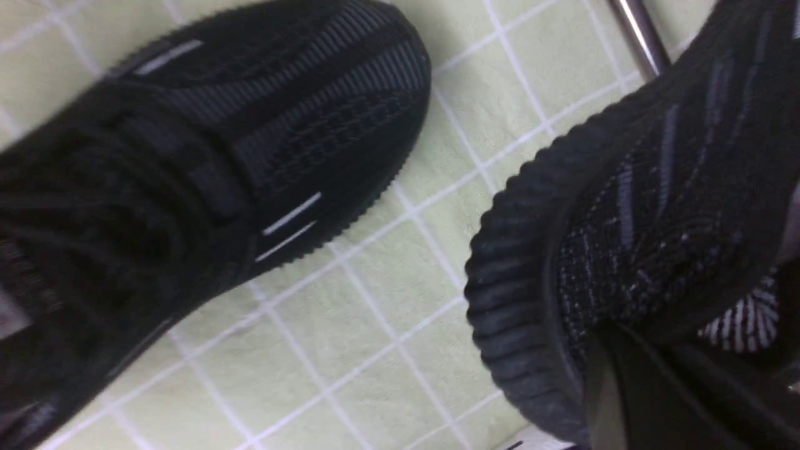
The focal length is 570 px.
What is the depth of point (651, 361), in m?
0.092
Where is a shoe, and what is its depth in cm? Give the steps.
Location: (217, 158)
Endpoints: (98, 82), (239, 284)
Size in pixels = sqrt((239 - 98)^2 + (284 - 82)^2) = 246 px
Real size ≈ 8.1 cm
Depth = focal length * real size / size in pixels = 570 * 8.1 / 246 = 18.8 cm
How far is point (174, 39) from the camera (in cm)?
19.9
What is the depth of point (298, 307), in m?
0.262
